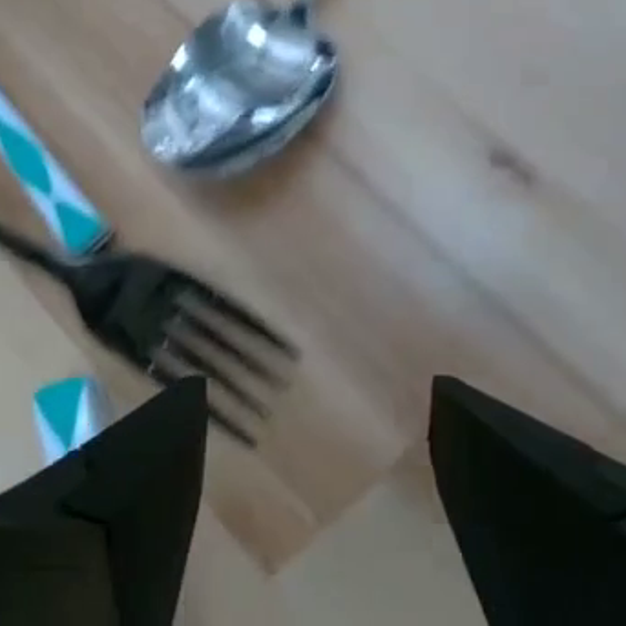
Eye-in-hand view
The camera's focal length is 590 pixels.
Listing them right to left as the camera sees them, which should I name first, the fork near (154, 313) or the spoon near (250, 66)?
=> The spoon
If a card slides sideways across the lens and the fork near (154, 313) is still visible after the spoon near (250, 66) is hidden, which side did the card come from, right or left?
=> Right
If this photo were cropped to just its left half, would most of the striped handle near (72, 218) survive the crop?
=> Yes
If the robot was trying to centre the striped handle near (72, 218), did its aim overshoot to the right?
=> Yes
